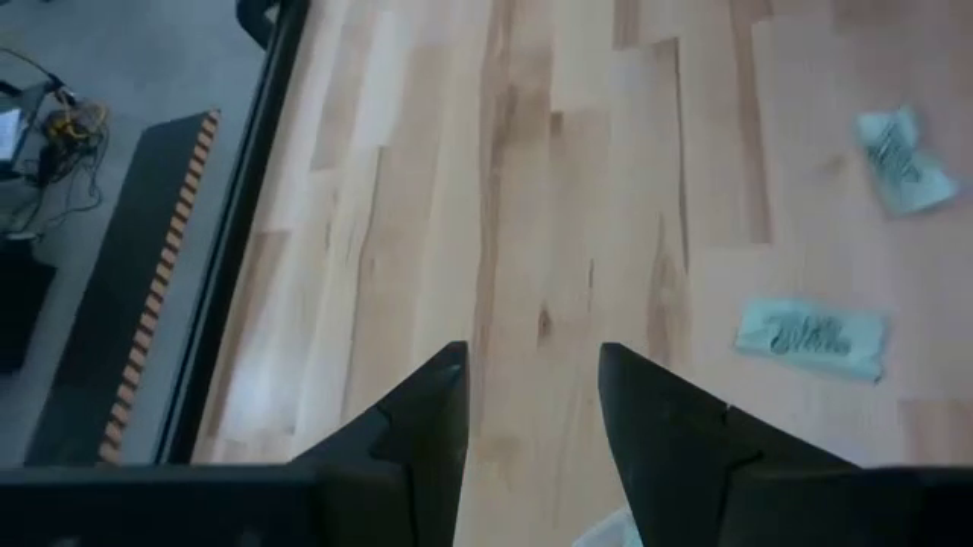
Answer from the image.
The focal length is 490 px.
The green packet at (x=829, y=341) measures 3.1 centimetres across.
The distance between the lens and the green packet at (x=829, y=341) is 23.6 centimetres.
